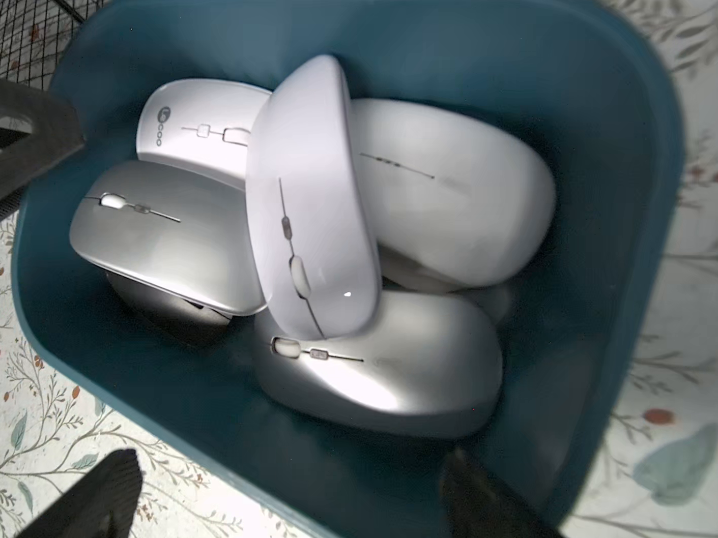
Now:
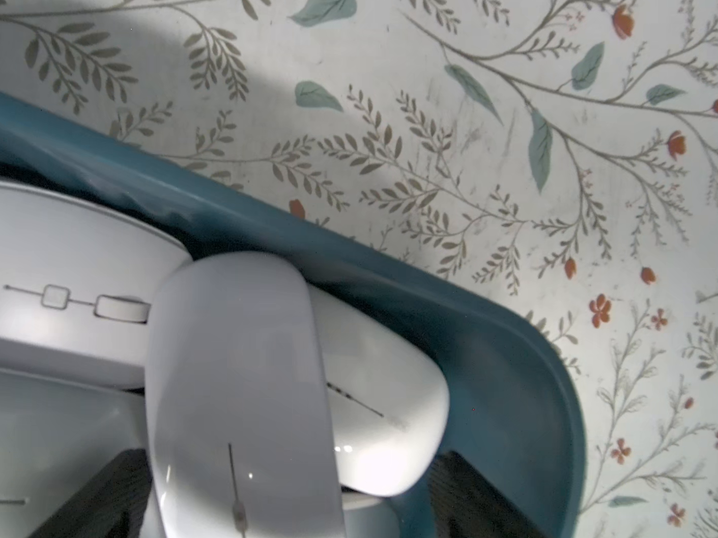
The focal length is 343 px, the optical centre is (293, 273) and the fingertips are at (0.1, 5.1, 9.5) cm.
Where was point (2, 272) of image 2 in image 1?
[181, 120]
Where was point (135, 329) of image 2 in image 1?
[243, 149]
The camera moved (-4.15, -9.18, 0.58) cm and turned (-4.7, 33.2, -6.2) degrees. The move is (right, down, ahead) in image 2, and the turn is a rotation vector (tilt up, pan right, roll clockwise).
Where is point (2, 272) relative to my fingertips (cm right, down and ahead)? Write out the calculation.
In image 1: (181, 120)
Lens distortion: small
With the camera's turn undone = (181, 120) rotated by (4.7, -33.2, 6.2) degrees = (-117, -39)
Shift in y = -39 - 272 = -311 px
Pixels from centre = -39 - 273 = -312 px
Depth = (focal length * move down - pixels from centre * move ahead) / shift = (343 * (-9.18) - (-312) * 0.58) / (-311) = (-3148.74 - (-180.96)) / (-311) = -2967.78 / (-311) = 9.5 cm
Right of the camera = (x - centre x) * depth / focal length = (2 - 293) * 9.5 / 343 = -8.1 cm
Down from the camera = (y - centre y) * depth / focal length = (272 - 273) * 9.5 / 343 = 0.0 cm
Offset = (right, down, depth) - fingertips = (-8.1, 0.0, 9.5) - (0.1, 5.1, 9.5) = (-8.2, -5.1, 0.0) cm
Is that point where the fingertips would close? no
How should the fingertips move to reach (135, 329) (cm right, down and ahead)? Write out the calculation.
In image 1: (243, 149)
Lens distortion: small
With the camera's turn undone = (243, 149) rotated by (4.7, -33.2, 6.2) degrees = (5, 51)
Shift in y = 51 - 329 = -278 px
Pixels from centre = 51 - 273 = -222 px
Depth = (focal length * move down - pixels from centre * move ahead) / shift = (343 * (-9.18) - (-222) * 0.58) / (-278) = (-3148.74 - (-128.76)) / (-278) = -3019.98 / (-278) = 10.9 cm
Right of the camera = (x - centre x) * depth / focal length = (135 - 293) * 10.9 / 343 = -5.0 cm
Down from the camera = (y - centre y) * depth / focal length = (329 - 273) * 10.9 / 343 = 1.8 cm
Offset = (right, down, depth) - fingertips = (-5.0, 1.8, 10.9) - (0.1, 5.1, 9.5) = (-5.1, -3.3, 1.4) cm
Is that point where the fingertips would close? no
